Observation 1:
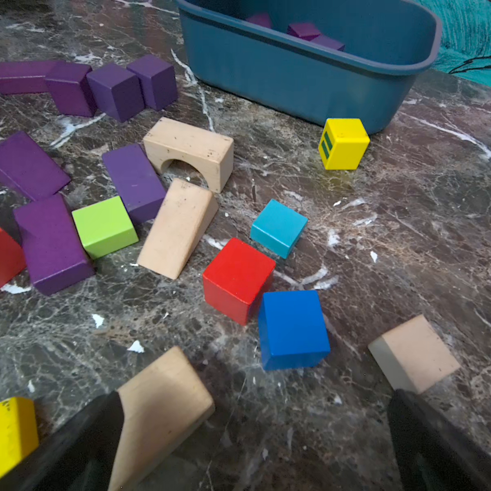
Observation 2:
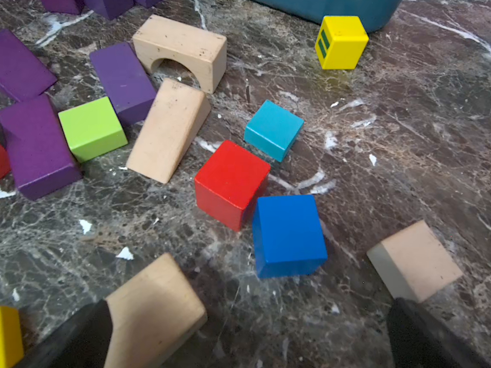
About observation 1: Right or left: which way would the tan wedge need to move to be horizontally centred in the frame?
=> Right
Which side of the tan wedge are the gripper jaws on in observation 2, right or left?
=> Right
